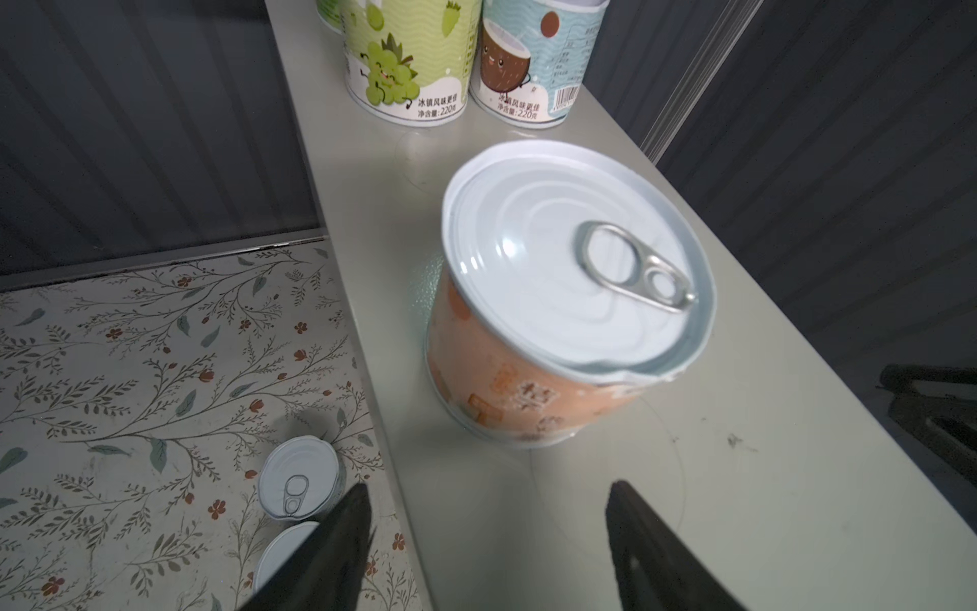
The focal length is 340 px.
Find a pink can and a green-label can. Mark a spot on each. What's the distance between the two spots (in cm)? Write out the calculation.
Pink can: at (575, 310), depth ≈ 8.1 cm
Green-label can: at (412, 41), depth ≈ 16.7 cm
Gap in the image plane ≈ 13.5 cm
Depth gap = 16.7 - 8.1 = 8.6 cm
Distance = √(gap in the image plane² + depth gap²) = √(13.5² + 8.6²) = 16.0 cm
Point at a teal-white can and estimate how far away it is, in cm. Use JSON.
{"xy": [537, 36], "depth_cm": 18.4}
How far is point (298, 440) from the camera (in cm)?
36.2
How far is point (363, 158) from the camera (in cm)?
17.8
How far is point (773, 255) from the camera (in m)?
0.62
